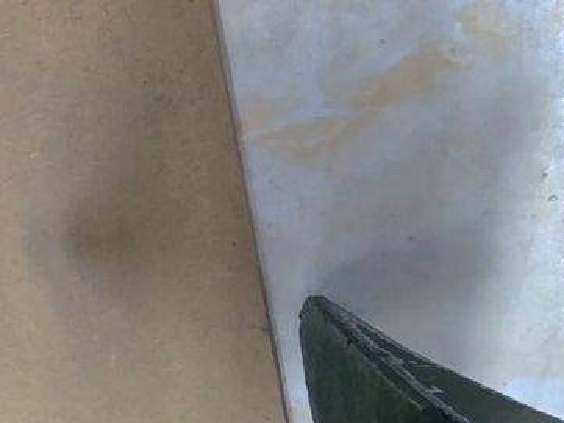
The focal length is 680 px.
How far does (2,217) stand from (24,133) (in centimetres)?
2.4

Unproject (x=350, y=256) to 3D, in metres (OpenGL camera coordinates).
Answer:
(0.014, -0.010, -0.149)

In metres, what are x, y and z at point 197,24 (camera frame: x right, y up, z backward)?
(-0.018, 0.039, -0.139)

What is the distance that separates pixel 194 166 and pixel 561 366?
0.281ft

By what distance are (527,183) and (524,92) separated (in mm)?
17

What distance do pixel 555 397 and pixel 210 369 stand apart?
74 millimetres

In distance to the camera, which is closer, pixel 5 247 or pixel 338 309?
pixel 338 309

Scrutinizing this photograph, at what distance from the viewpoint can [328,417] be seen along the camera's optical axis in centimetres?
13.2

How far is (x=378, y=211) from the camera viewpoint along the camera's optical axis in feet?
0.476

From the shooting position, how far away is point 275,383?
0.533 feet

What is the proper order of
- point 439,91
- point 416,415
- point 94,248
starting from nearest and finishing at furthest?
1. point 416,415
2. point 439,91
3. point 94,248

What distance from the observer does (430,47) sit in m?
0.134

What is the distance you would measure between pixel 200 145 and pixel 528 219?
6.7 centimetres

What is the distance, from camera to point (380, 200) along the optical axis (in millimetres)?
144

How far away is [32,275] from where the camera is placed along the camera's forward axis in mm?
166

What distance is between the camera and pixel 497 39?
13.2 cm

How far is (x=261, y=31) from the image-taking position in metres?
0.138

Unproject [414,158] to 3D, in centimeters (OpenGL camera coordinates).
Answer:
(2.5, 1.0, -14.1)

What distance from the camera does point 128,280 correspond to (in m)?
0.161

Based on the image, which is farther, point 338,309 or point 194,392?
point 194,392

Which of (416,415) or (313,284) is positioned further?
(313,284)

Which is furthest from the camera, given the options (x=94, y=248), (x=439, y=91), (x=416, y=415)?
(x=94, y=248)

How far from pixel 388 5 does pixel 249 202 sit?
4.8 cm
